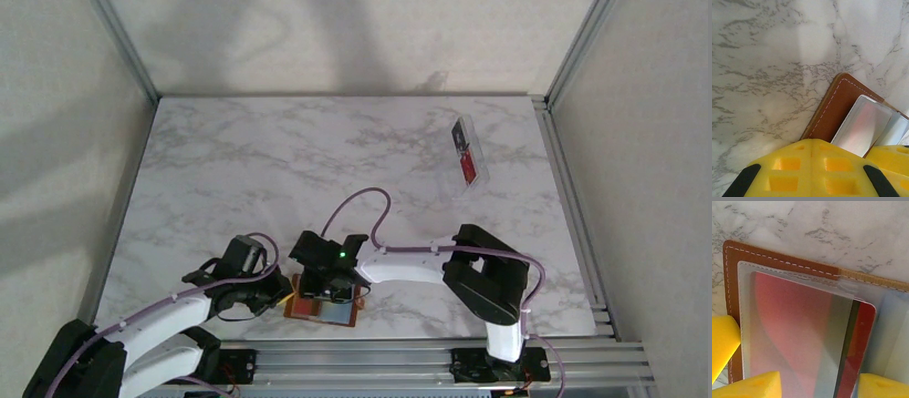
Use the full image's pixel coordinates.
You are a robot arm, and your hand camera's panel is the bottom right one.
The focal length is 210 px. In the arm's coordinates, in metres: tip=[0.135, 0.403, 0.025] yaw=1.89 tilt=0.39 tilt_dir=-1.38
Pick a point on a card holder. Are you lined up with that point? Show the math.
Card holder: pixel (732, 293)
Spot straight below the gripper: (827, 372)
Offset right in the image: about -0.052 m
Offset up in the image: about 0.031 m
Image right, in the arm's axes = (cos(yaw), sin(yaw)) = (cos(1.89), sin(1.89)) = (-0.314, 0.949)
Image up, in the arm's axes = (-sin(yaw), cos(yaw)) = (-0.949, -0.314)
Move = offset right * image right + offset up * image up = -0.052 * (-0.314, 0.949) + 0.031 * (-0.949, -0.314) = (-0.013, -0.059) m
New position = tip + move = (0.135, 0.403) + (-0.013, -0.059) = (0.122, 0.344) m
Length of the move = sqrt((-0.013)^2 + (-0.059)^2) = 0.060 m
Lined up (within 0.02 m)? 0.060 >= 0.02, so no
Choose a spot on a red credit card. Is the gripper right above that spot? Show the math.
Red credit card: pixel (861, 348)
Spot straight below the gripper: (827, 372)
Offset right in the image: about 0.015 m
Offset up in the image: about 0.017 m
Image right, in the arm's axes = (cos(yaw), sin(yaw)) = (cos(1.89), sin(1.89)) = (-0.314, 0.949)
Image up, in the arm's axes = (-sin(yaw), cos(yaw)) = (-0.949, -0.314)
Move = offset right * image right + offset up * image up = 0.015 * (-0.314, 0.949) + 0.017 * (-0.949, -0.314) = (-0.021, 0.009) m
New position = tip + move = (0.135, 0.403) + (-0.021, 0.009) = (0.114, 0.412) m
Length of the move = sqrt((-0.021)^2 + 0.009^2) = 0.023 m
Lined up (within 0.02 m)? 0.023 >= 0.02, so no
